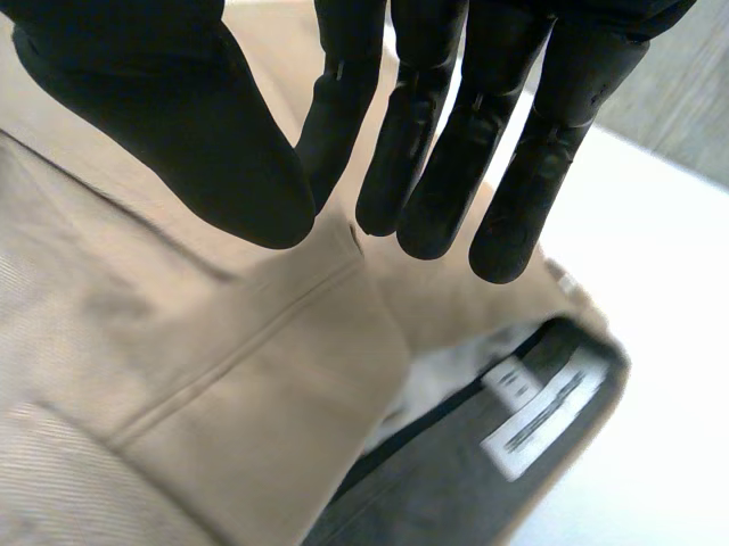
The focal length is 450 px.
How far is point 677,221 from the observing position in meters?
0.432

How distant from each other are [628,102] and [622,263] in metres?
0.275

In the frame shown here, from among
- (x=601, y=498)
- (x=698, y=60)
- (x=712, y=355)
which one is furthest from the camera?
(x=698, y=60)

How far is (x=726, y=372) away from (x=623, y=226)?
149mm

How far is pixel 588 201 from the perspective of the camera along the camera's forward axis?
44.1 centimetres

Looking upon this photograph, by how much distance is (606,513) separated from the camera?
266 mm

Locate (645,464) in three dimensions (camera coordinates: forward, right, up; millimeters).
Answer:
(288, 185, -127)

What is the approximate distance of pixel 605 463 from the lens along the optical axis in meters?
0.288

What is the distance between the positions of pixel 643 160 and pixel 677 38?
136mm

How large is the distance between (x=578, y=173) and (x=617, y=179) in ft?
0.138

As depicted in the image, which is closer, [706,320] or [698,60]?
[706,320]

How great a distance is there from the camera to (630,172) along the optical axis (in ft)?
1.600

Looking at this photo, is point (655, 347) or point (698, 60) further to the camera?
point (698, 60)

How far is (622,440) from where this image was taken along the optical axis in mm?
298

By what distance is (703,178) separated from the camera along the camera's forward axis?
50.7 centimetres

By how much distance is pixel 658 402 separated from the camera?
0.315m

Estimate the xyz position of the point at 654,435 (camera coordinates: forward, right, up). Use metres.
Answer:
(0.301, 0.199, -0.113)

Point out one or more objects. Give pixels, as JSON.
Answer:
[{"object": "white label", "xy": [535, 415]}, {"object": "shorts", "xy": [171, 340]}]
